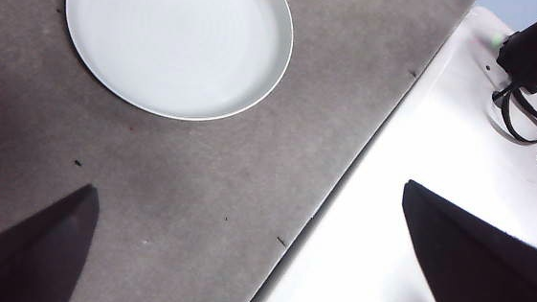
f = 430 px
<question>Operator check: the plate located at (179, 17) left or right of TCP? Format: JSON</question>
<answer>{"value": "left"}</answer>
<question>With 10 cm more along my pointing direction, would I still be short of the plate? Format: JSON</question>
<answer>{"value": true}</answer>
